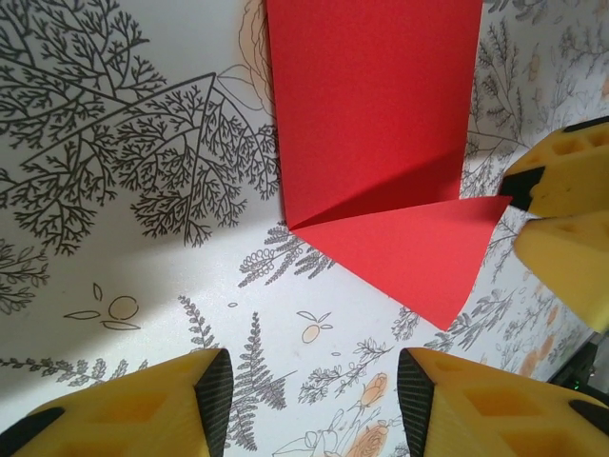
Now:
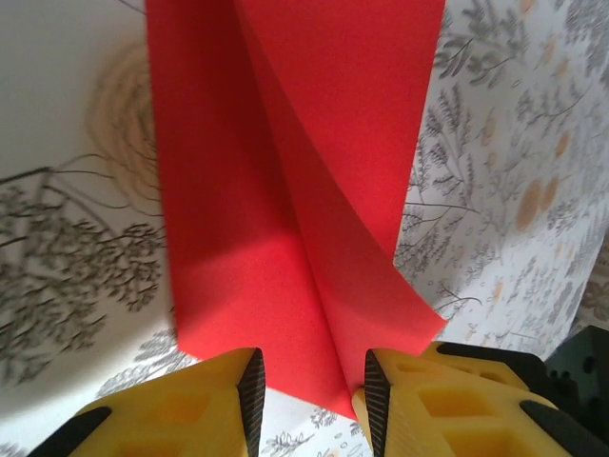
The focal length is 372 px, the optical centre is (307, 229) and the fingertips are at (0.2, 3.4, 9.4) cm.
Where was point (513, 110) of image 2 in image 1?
[556, 47]
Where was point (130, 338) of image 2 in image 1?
[262, 222]
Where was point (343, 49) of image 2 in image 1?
out of view
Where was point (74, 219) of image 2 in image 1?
[229, 115]
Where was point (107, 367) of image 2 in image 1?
[247, 244]
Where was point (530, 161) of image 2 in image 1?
[576, 100]
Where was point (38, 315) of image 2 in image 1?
[205, 191]
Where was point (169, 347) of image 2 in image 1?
[287, 236]
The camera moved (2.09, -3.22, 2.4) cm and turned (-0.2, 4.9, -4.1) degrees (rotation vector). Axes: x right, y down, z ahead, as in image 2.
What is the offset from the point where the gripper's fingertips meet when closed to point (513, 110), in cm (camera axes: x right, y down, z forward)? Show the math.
Same point in image 1: (556, 47)
Lens distortion: small
With the camera's turn undone = (556, 47) rotated by (0.2, -4.9, 4.1) degrees = (524, 71)
Disparity in y = 71 − 110 = -39 px
Pixels from centre = 71 − 229 = -158 px
Depth = (focal length × move down − pixels from centre × move ahead) ÷ disparity = (372 × (-3.22) − (-158) × 2.4) ÷ (-39) = (-1197.84 − (-379.2)) ÷ (-39) = -818.64 ÷ (-39) = 21.0 cm
Right of the camera = (x − centre x) × depth ÷ focal length = (513 − 307) × 21.0 ÷ 372 = 11.6 cm
Down from the camera = (y − centre y) × depth ÷ focal length = (110 − 229) × 21.0 ÷ 372 = -6.7 cm
Offset = (right, down, depth) − fingertips = (11.6, -6.7, 21.0) − (0.2, 3.4, 9.4) = (11.4, -10.1, 11.6) cm
Between the fingers? no
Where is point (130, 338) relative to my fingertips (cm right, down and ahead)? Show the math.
Same point in image 1: (262, 222)
Lens distortion: small
With the camera's turn undone = (262, 222) rotated by (0.2, -4.9, 4.1) degrees = (230, 216)
Disparity in y = 216 − 338 = -122 px
Pixels from centre = 216 − 229 = -13 px
Depth = (focal length × move down − pixels from centre × move ahead) ÷ disparity = (372 × (-3.22) − (-13) × 2.4) ÷ (-122) = (-1197.84 − (-31.2)) ÷ (-122) = -1166.64 ÷ (-122) = 9.6 cm
Right of the camera = (x − centre x) × depth ÷ focal length = (130 − 307) × 9.6 ÷ 372 = -4.6 cm
Down from the camera = (y − centre y) × depth ÷ focal length = (338 − 229) × 9.6 ÷ 372 = 2.8 cm
Offset = (right, down, depth) − fingertips = (-4.6, 2.8, 9.6) − (0.2, 3.4, 9.4) = (-4.8, -0.6, 0.2) cm
Between the fingers? maybe
